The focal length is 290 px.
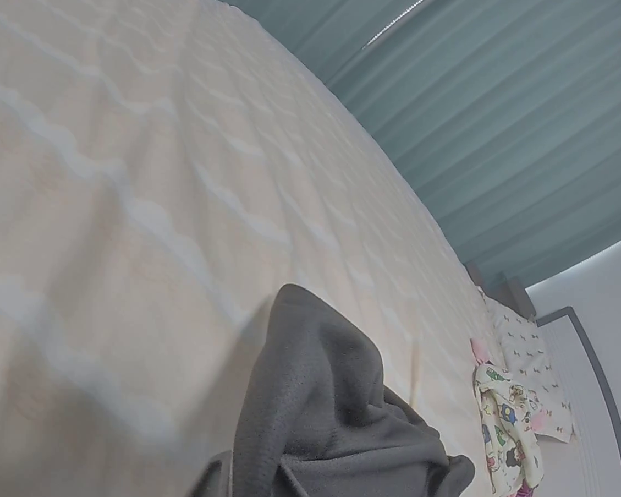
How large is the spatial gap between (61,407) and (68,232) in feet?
0.26

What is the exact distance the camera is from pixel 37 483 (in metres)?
0.04

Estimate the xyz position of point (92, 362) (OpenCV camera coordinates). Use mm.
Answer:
(-81, 40, 80)

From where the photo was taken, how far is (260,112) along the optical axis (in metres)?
0.36

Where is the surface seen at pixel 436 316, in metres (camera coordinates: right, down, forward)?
(0.231, 0.112, 0.501)

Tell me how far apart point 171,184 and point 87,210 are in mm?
59

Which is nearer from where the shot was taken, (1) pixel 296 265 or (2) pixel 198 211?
(2) pixel 198 211

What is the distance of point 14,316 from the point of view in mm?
64

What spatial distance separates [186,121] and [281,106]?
258 mm

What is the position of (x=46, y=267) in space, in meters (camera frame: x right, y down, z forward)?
(-0.105, 0.002, 0.085)

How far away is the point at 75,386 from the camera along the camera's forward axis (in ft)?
0.23

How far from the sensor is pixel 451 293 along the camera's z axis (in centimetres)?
74.8

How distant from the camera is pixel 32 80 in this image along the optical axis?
0.12m

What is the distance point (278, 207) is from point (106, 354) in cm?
18.5

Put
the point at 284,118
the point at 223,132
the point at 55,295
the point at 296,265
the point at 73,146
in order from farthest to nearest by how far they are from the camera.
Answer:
1. the point at 284,118
2. the point at 223,132
3. the point at 296,265
4. the point at 73,146
5. the point at 55,295

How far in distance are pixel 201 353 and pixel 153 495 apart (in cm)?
6.8

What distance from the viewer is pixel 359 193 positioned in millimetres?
490

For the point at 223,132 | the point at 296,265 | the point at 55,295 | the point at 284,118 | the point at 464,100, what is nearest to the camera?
the point at 55,295

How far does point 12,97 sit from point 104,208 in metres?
0.10

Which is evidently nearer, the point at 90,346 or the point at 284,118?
the point at 90,346

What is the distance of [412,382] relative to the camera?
0.945 ft

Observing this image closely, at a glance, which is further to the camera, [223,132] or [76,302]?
[223,132]

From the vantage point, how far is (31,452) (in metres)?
0.04
